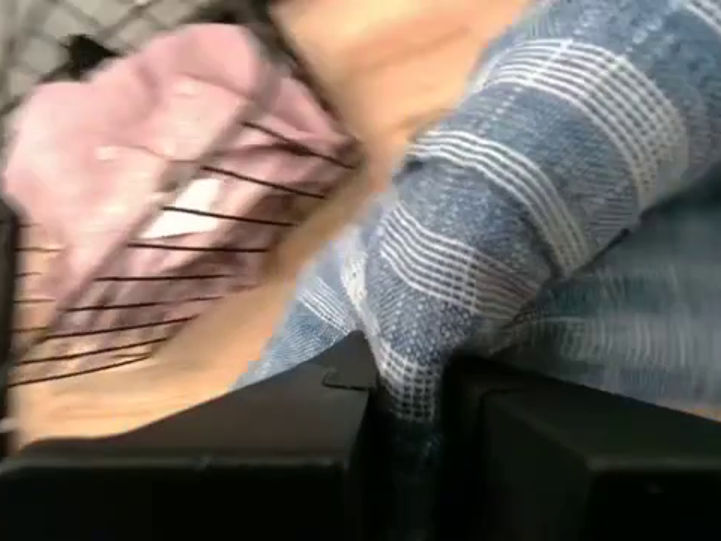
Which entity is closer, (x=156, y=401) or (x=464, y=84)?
(x=464, y=84)

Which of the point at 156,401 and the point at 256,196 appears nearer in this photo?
the point at 256,196

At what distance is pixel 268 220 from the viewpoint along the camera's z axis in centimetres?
31.4

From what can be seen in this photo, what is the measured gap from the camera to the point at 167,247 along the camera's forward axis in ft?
0.968

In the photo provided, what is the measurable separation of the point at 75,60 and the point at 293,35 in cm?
26.4

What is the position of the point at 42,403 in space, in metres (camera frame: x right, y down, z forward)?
(-0.310, 0.130, 0.461)

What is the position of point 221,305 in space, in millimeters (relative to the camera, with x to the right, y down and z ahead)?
(-102, 26, 355)

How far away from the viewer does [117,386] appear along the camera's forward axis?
15.89 inches

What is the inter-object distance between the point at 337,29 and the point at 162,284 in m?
0.214

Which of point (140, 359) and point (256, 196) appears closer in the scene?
point (256, 196)

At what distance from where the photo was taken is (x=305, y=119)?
0.288 m

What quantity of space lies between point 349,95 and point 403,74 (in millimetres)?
40

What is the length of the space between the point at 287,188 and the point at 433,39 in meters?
0.128

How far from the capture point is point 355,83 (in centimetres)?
32.5

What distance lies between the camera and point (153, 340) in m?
0.382

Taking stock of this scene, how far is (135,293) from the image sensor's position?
1.043 ft

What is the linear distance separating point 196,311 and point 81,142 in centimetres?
13.9

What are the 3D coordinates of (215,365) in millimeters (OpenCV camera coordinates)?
(-105, 69, 349)

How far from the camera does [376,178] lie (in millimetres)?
304

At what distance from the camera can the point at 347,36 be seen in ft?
1.099

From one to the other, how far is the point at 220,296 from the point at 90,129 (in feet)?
0.458
